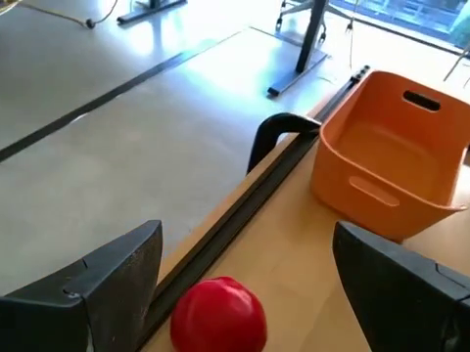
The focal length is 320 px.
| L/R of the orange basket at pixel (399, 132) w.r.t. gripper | Right |
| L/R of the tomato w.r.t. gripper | Left |
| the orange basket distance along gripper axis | 33 cm |
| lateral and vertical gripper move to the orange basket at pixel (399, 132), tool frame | Right 23 cm and down 3 cm |
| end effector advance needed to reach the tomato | 7 cm |
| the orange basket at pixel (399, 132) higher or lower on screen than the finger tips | Higher |
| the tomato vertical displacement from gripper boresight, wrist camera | Down 10 cm |
